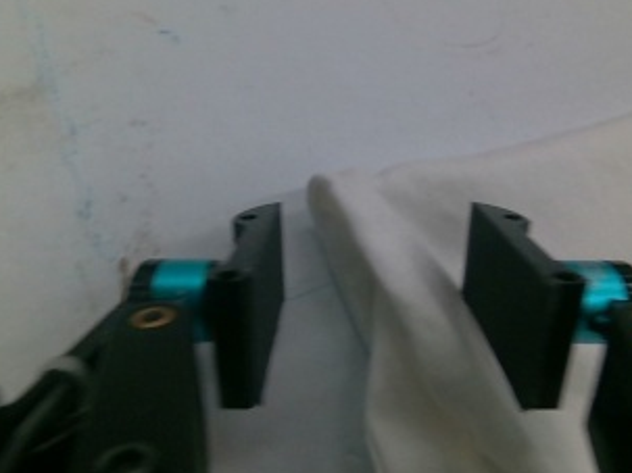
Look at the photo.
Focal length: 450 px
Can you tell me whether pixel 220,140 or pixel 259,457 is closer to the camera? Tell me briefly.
That's pixel 259,457.
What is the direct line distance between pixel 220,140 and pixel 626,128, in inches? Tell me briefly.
About 5.4 inches.
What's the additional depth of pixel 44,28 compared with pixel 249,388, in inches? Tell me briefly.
2.4 inches.
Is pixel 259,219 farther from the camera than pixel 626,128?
No.
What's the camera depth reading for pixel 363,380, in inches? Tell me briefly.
Pixel 363,380 sits about 3.8 inches away.
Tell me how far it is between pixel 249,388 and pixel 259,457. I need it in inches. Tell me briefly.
Approximately 1.1 inches.
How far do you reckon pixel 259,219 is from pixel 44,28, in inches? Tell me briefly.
About 3.9 inches.
